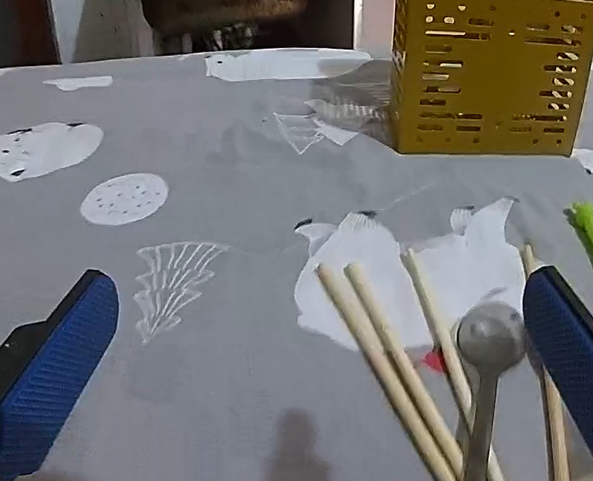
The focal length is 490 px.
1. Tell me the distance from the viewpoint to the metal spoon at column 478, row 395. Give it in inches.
8.0
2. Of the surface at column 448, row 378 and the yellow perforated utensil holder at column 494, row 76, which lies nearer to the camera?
surface at column 448, row 378
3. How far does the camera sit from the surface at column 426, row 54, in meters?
0.319
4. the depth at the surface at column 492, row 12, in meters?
0.293
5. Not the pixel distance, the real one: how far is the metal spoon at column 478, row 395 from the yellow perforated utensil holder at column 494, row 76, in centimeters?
23.3
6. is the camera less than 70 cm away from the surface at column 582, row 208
Yes.
